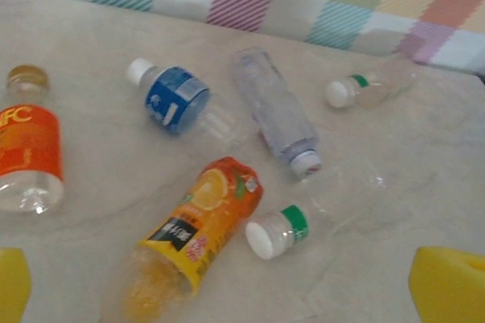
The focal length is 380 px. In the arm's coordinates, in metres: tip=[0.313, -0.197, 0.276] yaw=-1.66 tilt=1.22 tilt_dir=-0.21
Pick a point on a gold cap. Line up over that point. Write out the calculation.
Gold cap: pixel (28, 75)
Going straight down, the gripper lands: below the image
Offset right in the image ≈ -0.135 m
Offset up in the image ≈ 0.262 m
Image right, in the arm's axes = (cos(yaw), sin(yaw)) = (cos(-1.66), sin(-1.66)) = (-0.089, -0.996)
Image up, in the arm's axes = (-sin(yaw), cos(yaw)) = (0.996, -0.089)
Move = offset right × image right + offset up × image up = -0.135 × (-0.089, -0.996) + 0.262 × (0.996, -0.089) = (0.273, 0.111) m
Goal = tip + move = (0.313, -0.197) + (0.273, 0.111) = (0.586, -0.086) m
Distance to move = √(0.273² + 0.111²) = 0.295 m
Lined up before moving (within 0.02 m)? 0.295 ≥ 0.02, so no
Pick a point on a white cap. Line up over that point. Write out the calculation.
White cap: pixel (139, 72)
Going straight down, the gripper lands: below the image
Offset right in the image ≈ -0.026 m
Offset up in the image ≈ 0.296 m
Image right, in the arm's axes = (cos(yaw), sin(yaw)) = (cos(-1.66), sin(-1.66)) = (-0.089, -0.996)
Image up, in the arm's axes = (-sin(yaw), cos(yaw)) = (0.996, -0.089)
Move = offset right × image right + offset up × image up = -0.026 × (-0.089, -0.996) + 0.296 × (0.996, -0.089) = (0.297, 0.000) m
Goal = tip + move = (0.313, -0.197) + (0.297, 0.000) = (0.610, -0.197) m
Distance to move = √(0.297² + 0.000²) = 0.297 m
Lined up before moving (within 0.02 m)? 0.297 ≥ 0.02, so no
